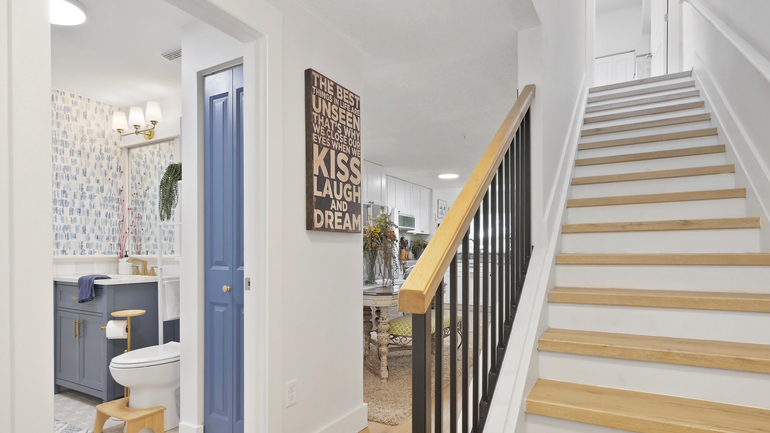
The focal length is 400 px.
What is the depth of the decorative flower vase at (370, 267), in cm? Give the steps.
Opposite edges: (369, 252), (369, 284)
Physical size ≈ 34.3 cm
Apparent size = 284 - 252 = 32 px
Depth = focal length · physical size / apparent size = 400 · 34.3 / 32 = 428.7 cm
